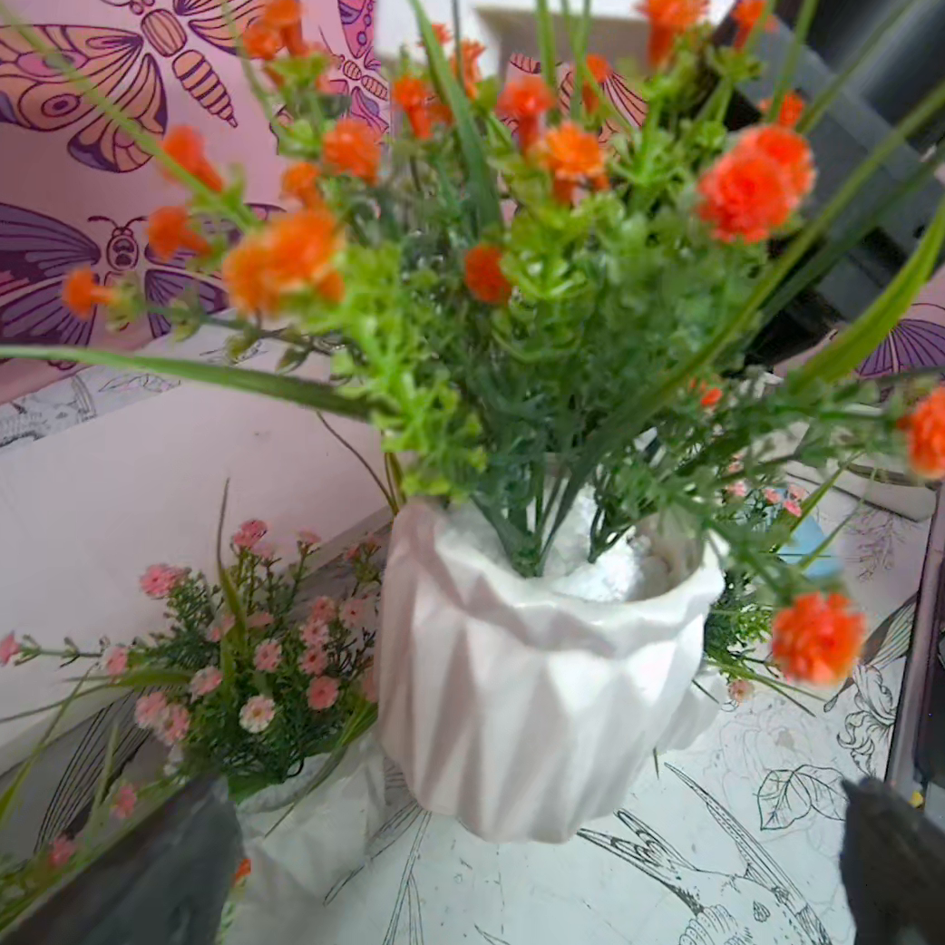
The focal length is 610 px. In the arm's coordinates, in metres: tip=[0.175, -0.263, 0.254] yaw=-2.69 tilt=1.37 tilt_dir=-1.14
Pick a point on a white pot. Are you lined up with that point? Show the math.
White pot: pixel (530, 684)
Going straight down, the gripper lands: below the picture
Gap right in the picture ≈ -0.001 m
Gap up in the picture ≈ 0.035 m
Picture right, in the arm's axes = (cos(yaw), sin(yaw)) = (cos(-2.69), sin(-2.69)) = (-0.900, -0.436)
Picture up, in the arm's axes = (-sin(yaw), cos(yaw)) = (0.436, -0.900)
Move = gap right · picture right + gap up · picture up = -0.001 · (-0.900, -0.436) + 0.035 · (0.436, -0.900) = (0.016, -0.031) m
Target = tip + move = (0.175, -0.263) + (0.016, -0.031) = (0.191, -0.294) m
Length of the move = √(0.016² + (-0.031)²) = 0.035 m
Lined up (within 0.02 m)? 0.035 ≥ 0.02, so no
